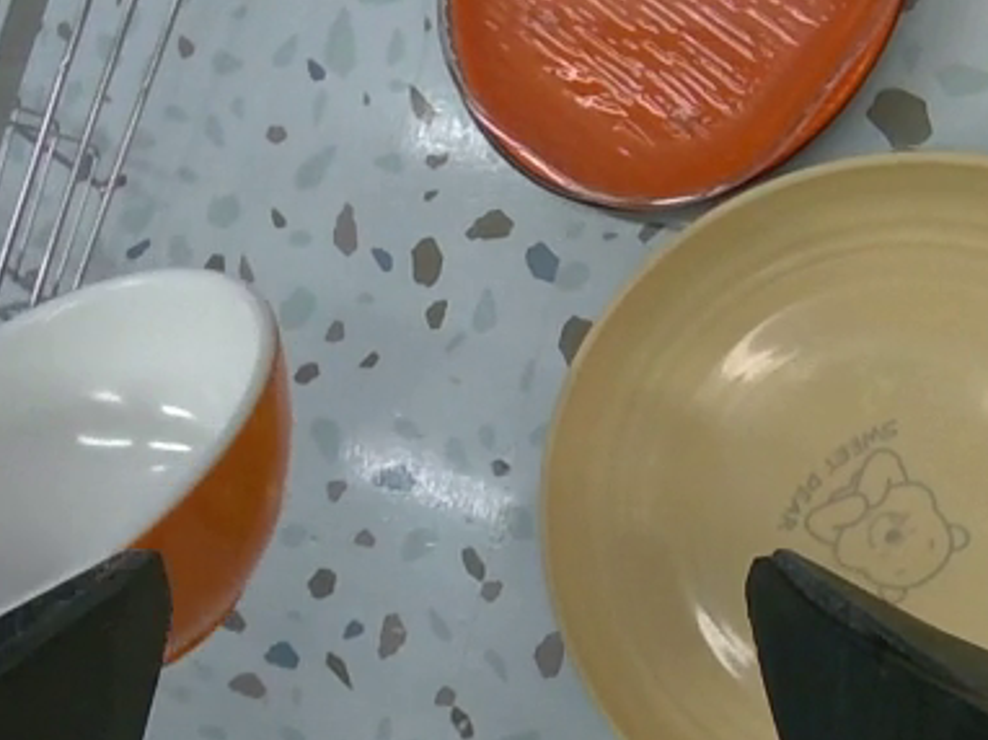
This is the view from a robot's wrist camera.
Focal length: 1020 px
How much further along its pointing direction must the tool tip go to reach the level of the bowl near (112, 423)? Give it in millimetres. Roughly 89 millimetres.
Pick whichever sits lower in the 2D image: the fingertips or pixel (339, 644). In the 2D image, pixel (339, 644) appears lower than the fingertips.
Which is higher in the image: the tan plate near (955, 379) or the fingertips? The tan plate near (955, 379) is higher in the image.
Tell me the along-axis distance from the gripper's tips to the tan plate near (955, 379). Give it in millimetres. That'd be 111 millimetres.
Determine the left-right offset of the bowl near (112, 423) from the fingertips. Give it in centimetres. Approximately 8.9 centimetres left.
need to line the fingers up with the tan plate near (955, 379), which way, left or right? Right, as far as I can tell.
